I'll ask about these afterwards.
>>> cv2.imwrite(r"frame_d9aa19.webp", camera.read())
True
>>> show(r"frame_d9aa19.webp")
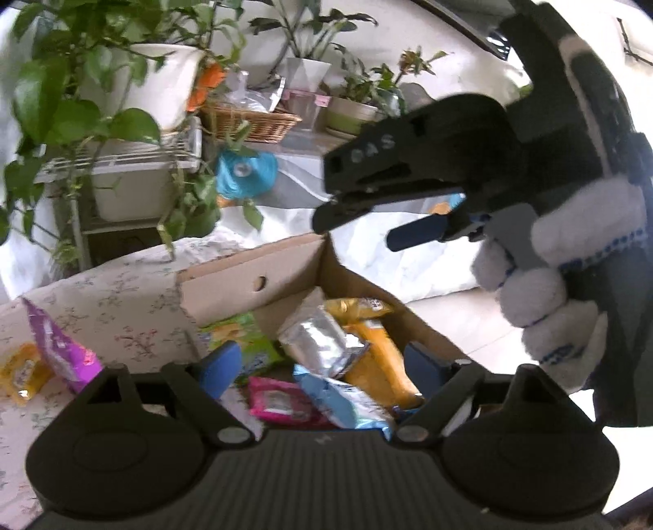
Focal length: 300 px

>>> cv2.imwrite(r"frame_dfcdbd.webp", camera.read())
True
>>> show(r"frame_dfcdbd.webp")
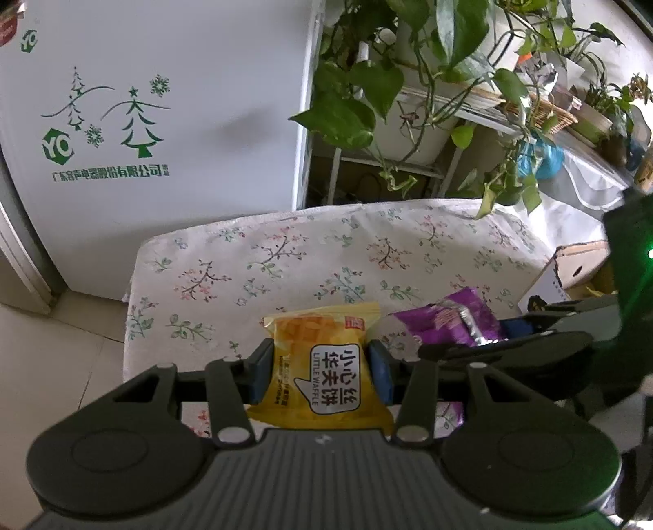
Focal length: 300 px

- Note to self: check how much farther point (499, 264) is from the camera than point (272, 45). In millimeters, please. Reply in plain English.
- Close to 129 mm.
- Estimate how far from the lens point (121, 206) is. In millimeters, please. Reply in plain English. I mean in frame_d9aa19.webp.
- The depth is 521 mm.
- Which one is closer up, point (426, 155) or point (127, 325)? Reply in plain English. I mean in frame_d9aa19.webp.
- Point (426, 155) is in front.
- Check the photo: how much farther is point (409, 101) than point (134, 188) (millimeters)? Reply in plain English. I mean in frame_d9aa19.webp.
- Point (409, 101) is farther by 314 mm.
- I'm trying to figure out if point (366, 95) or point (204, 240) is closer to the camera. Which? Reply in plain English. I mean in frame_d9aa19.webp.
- Going with point (204, 240).
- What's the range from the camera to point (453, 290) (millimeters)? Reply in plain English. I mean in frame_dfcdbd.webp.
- Somewhere near 299 mm.
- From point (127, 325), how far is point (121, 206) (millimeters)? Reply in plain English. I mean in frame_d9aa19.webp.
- I'd say 364 mm.
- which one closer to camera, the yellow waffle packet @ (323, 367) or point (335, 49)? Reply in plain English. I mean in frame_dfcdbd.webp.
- That would be the yellow waffle packet @ (323, 367).
